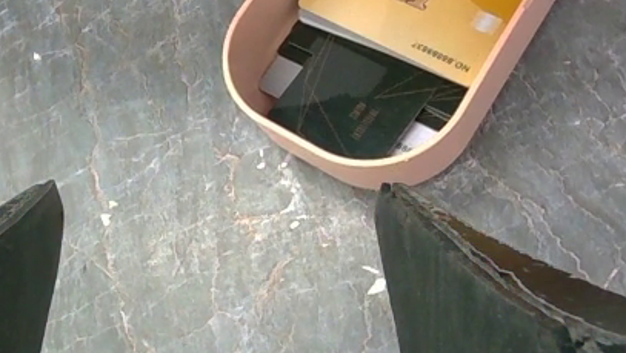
How far is pixel (5, 74) from where the picture was taken? Tell me briefly. Roughly 35.1 cm.
camera to pixel (213, 295) distance pls
Answer in a sentence. Pixel (213, 295) sits about 28.3 cm away.
Are the camera and pixel (528, 32) separated by more than 40 cm? no
Distance of pixel (197, 135) from the lens? Answer in a sentence. It's about 30.9 cm away.
Would pixel (317, 164) be more than 12 cm from the camera in this shot? yes
At what distance from the camera does pixel (522, 118) appear? Answer in a sentence. It's roughly 27.6 cm from the lens.
Pixel (452, 157) closer than 17 cm to the lens? no
Find the distance between pixel (452, 157) and pixel (528, 32). Answer in a sentence. I get 5.5 cm.
